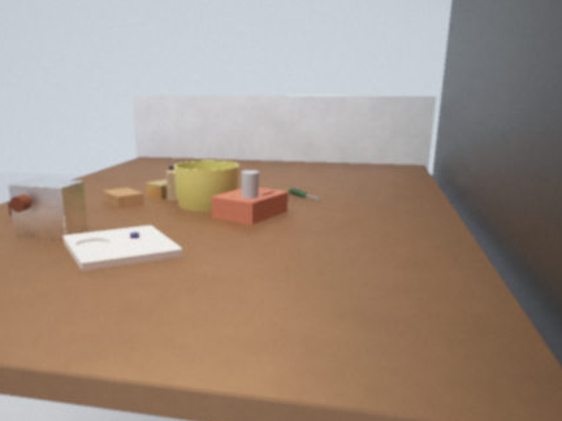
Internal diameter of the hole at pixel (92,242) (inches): 2
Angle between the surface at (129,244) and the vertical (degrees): 88
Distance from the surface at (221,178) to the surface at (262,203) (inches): 4
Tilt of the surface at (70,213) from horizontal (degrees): 90
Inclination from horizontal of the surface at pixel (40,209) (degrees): 90
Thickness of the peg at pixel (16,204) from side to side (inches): 1
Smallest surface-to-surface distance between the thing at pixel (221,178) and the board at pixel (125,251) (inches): 6
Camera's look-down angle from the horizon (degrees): 13
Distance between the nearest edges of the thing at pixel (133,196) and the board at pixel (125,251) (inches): 7
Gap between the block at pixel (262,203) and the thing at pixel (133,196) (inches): 7
